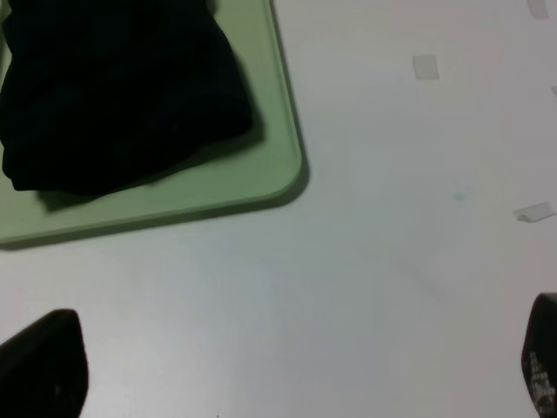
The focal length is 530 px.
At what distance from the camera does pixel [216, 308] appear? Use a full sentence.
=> The camera sees pixel [216, 308] at a depth of 0.363 metres.
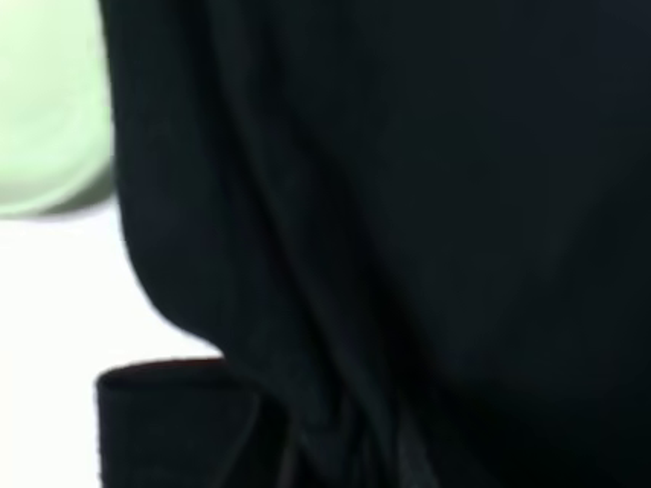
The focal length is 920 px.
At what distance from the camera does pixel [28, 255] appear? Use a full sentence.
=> The camera sees pixel [28, 255] at a depth of 0.205 metres.
